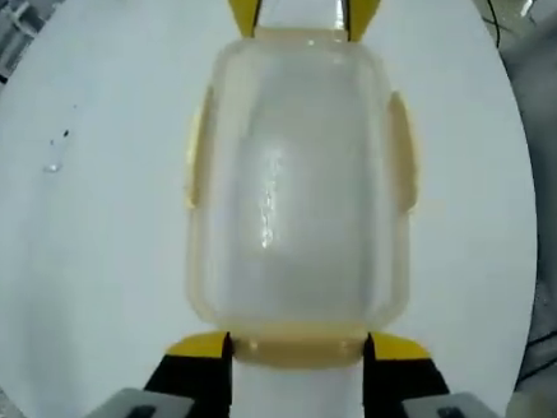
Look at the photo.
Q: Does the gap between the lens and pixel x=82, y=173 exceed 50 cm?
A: no
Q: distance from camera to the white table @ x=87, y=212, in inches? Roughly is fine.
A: I'd say 10 in.
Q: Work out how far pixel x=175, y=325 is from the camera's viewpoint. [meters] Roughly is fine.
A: It's about 0.21 m away.
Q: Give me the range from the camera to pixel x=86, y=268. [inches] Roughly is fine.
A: The camera is 9 in from pixel x=86, y=268.
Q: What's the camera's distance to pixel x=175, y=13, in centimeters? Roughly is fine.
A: It's about 32 cm away.
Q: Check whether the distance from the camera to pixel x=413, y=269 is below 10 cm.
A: no
